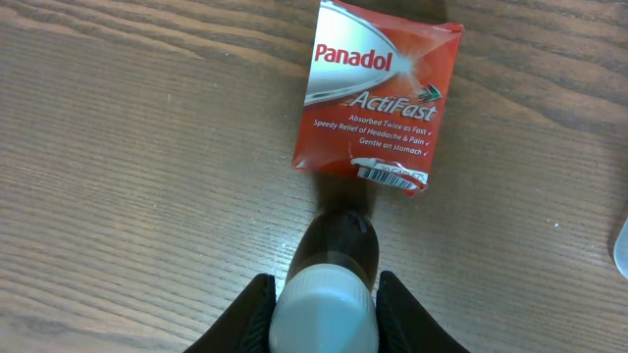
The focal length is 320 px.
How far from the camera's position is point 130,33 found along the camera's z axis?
0.199 meters

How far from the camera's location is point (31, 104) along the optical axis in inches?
8.20

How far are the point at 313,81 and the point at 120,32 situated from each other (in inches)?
5.45

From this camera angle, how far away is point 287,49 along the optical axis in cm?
19.0

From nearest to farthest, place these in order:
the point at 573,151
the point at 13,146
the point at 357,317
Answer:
the point at 357,317 → the point at 573,151 → the point at 13,146

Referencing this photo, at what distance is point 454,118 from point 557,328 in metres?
0.137

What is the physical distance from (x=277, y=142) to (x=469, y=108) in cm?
11.4

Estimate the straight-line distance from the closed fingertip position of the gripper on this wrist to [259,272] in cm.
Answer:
11.3

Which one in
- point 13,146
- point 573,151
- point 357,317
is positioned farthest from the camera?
point 13,146

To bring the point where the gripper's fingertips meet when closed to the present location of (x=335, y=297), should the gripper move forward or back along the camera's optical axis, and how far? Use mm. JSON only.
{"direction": "back", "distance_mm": 17}

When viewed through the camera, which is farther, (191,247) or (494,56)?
(191,247)

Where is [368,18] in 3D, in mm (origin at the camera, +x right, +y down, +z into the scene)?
(25, -77, 153)

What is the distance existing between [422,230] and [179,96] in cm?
17.0

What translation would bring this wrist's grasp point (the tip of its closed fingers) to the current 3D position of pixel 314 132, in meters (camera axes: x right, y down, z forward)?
(0.000, -0.055, 0.061)

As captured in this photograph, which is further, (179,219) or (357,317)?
(179,219)

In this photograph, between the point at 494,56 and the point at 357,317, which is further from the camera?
the point at 494,56

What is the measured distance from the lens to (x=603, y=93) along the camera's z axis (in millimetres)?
175

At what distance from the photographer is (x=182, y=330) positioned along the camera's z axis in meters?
0.206

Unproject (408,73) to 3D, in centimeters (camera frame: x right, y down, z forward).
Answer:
(4.3, -5.0, 15.1)

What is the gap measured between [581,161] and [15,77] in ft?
1.163

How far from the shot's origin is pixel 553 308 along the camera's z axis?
18.4 cm

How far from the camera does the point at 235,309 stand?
7.0cm

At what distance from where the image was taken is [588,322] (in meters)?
0.182

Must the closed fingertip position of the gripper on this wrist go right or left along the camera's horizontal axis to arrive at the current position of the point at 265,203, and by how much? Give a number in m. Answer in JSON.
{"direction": "left", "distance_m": 0.031}

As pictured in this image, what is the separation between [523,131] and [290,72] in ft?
0.456

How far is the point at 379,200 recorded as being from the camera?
190 mm

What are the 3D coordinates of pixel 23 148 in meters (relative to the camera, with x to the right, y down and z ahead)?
(-0.196, -0.019, 0.210)
